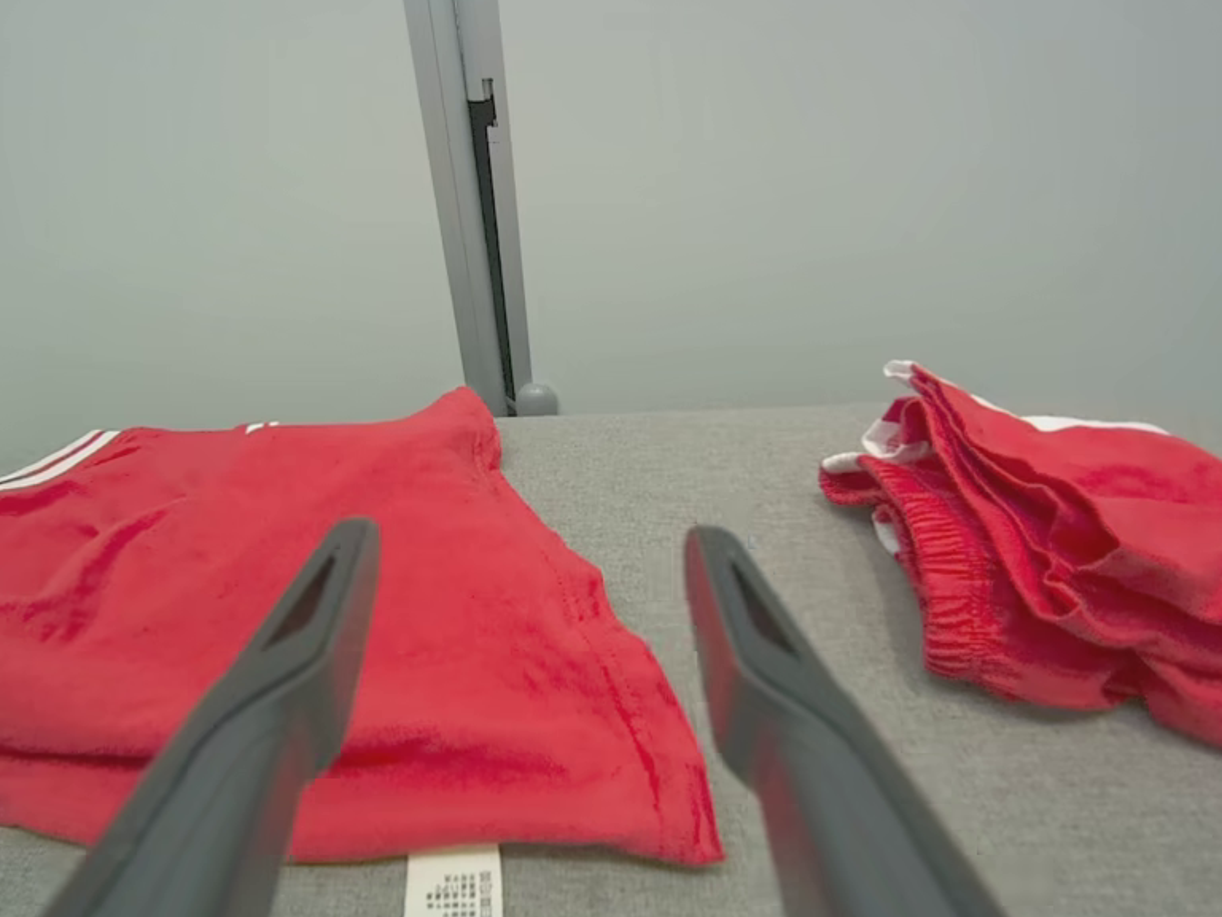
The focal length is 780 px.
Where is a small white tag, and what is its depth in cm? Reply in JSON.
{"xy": [455, 874], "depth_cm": 20.2}
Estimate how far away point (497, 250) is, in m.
0.667
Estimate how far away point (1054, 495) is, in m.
0.217
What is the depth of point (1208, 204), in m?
0.566
